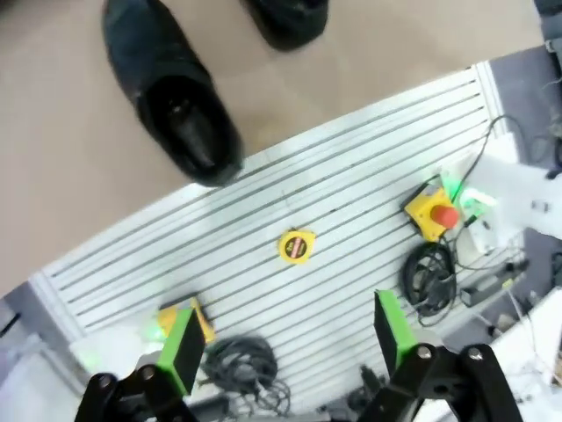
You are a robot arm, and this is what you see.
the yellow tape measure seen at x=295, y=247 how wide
6.2 cm.
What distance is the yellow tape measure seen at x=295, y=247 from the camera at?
54.0 cm.
